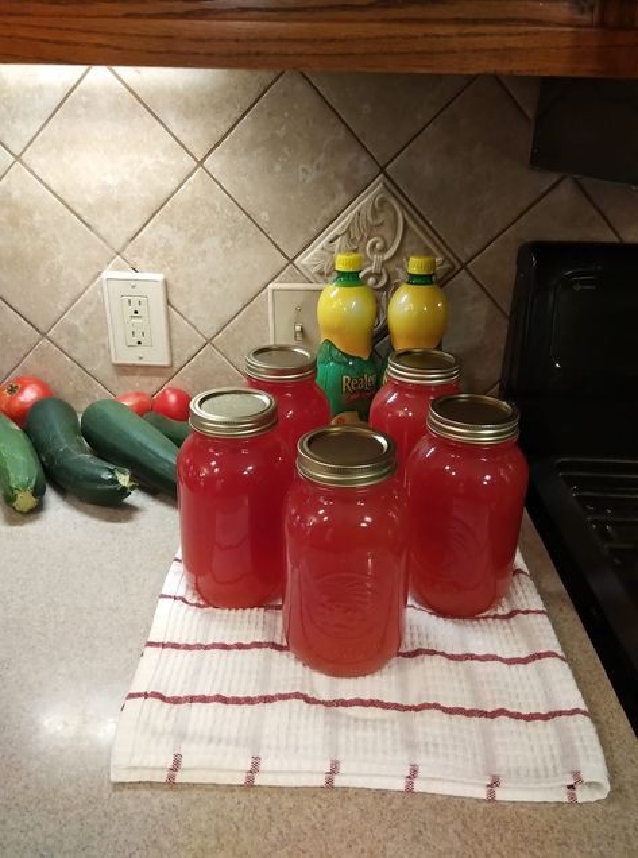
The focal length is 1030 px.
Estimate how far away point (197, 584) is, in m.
1.069
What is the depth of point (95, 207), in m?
1.363
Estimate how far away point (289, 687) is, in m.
0.964
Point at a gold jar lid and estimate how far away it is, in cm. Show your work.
Location: (345, 456)
Edge pixels: (297, 455), (395, 458)
Apparent size = √((395 - 297)² + (458 - 455)²) = 98 px
Physical size ≈ 8.9 cm
Depth = focal length × physical size / apparent size = 1030 × 8.9 / 98 = 93.5 cm
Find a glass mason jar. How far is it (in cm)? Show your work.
Location: (345, 553)
Edge pixels: (343, 675), (345, 426)
Apparent size = √((345 - 343)² + (675 - 426)²) = 249 px
Physical size ≈ 23.0 cm
Depth = focal length × physical size / apparent size = 1030 × 23.0 / 249 = 95.1 cm
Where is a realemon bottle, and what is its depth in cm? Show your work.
Location: (347, 341)
Edge pixels: (345, 254), (348, 421)
Apparent size = √((348 - 345)² + (421 - 254)²) = 167 px
Physical size ≈ 21.3 cm
Depth = focal length × physical size / apparent size = 1030 × 21.3 / 167 = 131.4 cm
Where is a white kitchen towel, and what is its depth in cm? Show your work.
Location: (362, 725)
Edge pixels: (127, 696), (588, 717)
Apparent size = √((588 - 127)² + (717 - 696)²) = 461 px
Physical size ≈ 42.0 cm
Depth = focal length × physical size / apparent size = 1030 × 42.0 / 461 = 93.8 cm
